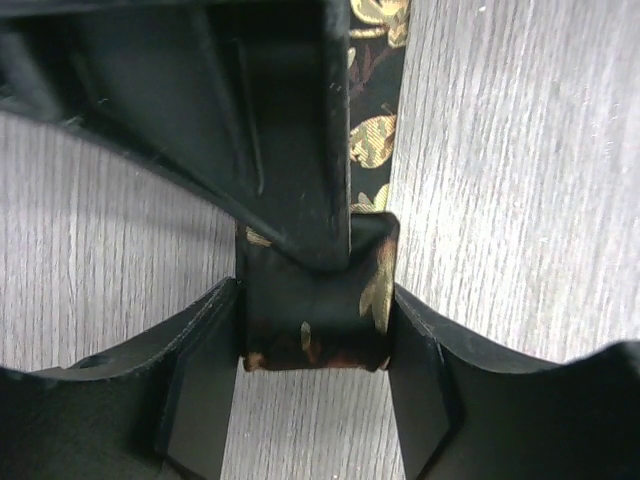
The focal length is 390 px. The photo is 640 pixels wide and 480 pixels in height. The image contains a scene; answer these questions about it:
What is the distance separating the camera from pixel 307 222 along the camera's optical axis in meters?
0.099

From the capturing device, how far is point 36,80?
0.071 m

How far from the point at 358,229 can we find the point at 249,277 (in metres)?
0.036

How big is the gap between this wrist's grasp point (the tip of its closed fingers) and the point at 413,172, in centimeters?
6.1

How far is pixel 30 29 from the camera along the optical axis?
2.63 inches

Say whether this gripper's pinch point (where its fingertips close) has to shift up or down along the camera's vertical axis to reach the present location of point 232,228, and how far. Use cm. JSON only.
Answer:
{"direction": "up", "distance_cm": 2.4}

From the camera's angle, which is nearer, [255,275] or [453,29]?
[255,275]

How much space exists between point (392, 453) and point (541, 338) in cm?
8.0

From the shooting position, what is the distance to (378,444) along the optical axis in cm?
16.7

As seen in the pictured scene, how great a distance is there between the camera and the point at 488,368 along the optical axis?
0.065 m

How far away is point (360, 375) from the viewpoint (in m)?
0.164

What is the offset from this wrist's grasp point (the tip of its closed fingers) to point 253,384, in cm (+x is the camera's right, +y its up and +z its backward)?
(-2.5, -4.1, -1.4)

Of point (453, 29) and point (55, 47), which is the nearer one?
point (55, 47)

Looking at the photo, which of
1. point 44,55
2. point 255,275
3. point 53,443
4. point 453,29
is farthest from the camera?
point 453,29

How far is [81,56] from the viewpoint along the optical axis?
2.90 inches

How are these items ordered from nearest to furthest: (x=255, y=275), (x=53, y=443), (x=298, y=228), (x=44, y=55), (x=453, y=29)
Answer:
(x=53, y=443)
(x=44, y=55)
(x=298, y=228)
(x=255, y=275)
(x=453, y=29)

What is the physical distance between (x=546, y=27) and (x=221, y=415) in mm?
183

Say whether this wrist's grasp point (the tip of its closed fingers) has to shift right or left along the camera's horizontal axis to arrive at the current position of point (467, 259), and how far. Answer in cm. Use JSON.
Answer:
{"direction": "right", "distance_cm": 6.3}

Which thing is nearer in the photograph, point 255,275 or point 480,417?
point 480,417

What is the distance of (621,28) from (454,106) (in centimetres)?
7.2

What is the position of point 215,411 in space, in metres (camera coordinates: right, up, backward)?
(-0.029, -0.046, -0.107)

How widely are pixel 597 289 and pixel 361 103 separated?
0.429 ft

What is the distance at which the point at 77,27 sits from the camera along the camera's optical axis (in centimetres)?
7.0

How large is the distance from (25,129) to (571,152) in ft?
0.712

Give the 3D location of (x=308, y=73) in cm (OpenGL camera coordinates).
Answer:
(-0.2, 3.0, -7.1)

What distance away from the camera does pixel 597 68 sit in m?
0.154

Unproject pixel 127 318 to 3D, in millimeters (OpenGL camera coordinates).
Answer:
(-79, -31, -159)
